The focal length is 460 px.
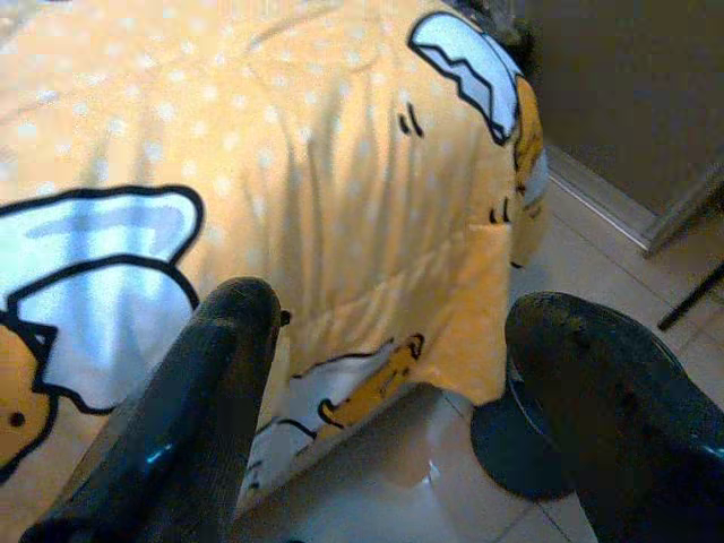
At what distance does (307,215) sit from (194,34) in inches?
5.52

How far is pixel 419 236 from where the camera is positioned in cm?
38.4

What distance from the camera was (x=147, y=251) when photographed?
0.25m

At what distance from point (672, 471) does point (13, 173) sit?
288mm

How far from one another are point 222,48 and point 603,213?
1.02 m

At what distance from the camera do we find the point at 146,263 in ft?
0.81

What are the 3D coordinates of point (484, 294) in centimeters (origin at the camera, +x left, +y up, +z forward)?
(-12.7, -2.9, 47.2)

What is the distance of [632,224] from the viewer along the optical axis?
41.32 inches

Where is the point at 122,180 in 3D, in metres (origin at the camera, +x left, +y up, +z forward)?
(0.130, 0.047, 0.246)

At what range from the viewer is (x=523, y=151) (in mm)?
449

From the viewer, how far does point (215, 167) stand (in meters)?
0.26

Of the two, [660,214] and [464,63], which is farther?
[660,214]

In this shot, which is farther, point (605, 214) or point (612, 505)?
point (605, 214)

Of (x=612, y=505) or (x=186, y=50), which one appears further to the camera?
(x=186, y=50)

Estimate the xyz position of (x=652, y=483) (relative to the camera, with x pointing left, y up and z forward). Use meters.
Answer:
(-0.039, -0.029, 0.062)

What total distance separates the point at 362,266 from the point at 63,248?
19.5 centimetres

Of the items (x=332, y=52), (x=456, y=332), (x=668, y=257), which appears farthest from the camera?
(x=668, y=257)

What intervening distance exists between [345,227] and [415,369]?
0.27m

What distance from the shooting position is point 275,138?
273 millimetres

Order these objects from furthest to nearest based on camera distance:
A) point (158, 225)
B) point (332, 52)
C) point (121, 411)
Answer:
point (332, 52) → point (158, 225) → point (121, 411)

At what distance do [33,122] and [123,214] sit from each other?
0.07 meters

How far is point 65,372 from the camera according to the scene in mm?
240

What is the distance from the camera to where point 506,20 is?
957 millimetres
